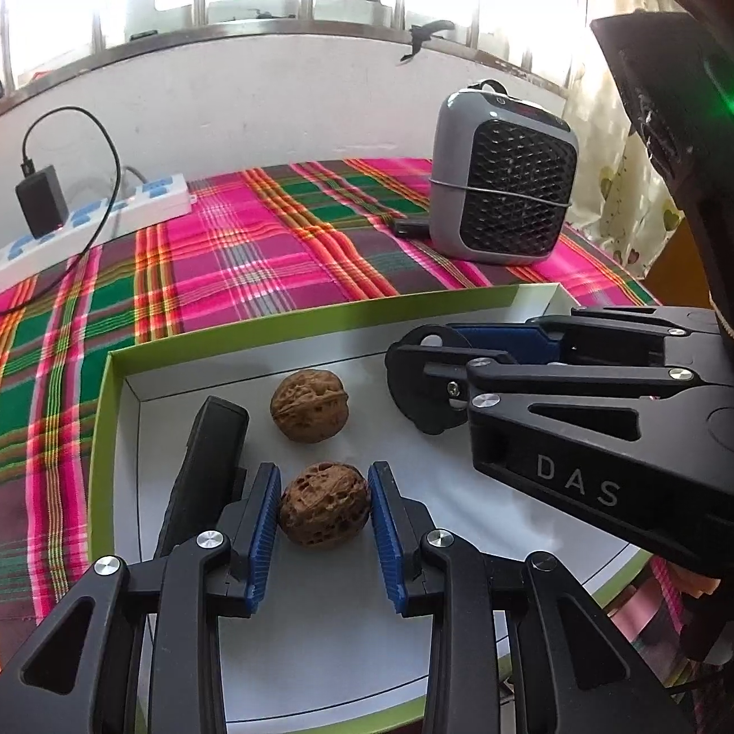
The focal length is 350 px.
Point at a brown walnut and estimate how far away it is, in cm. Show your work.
Location: (309, 406)
Edge pixels: (275, 422), (344, 390)
Span in the image = sqrt((344 - 275)^2 + (422 - 390)^2) = 76 px
Physical span: about 2.9 cm
Depth = focal length * physical span / span in the image = 350 * 2.9 / 76 = 13.4 cm
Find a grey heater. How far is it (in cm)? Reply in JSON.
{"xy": [503, 156], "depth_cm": 16.6}
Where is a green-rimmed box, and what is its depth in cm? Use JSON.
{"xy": [324, 656], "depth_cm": 9.0}
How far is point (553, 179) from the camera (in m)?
0.172
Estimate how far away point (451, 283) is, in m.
0.218
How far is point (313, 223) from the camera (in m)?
0.268
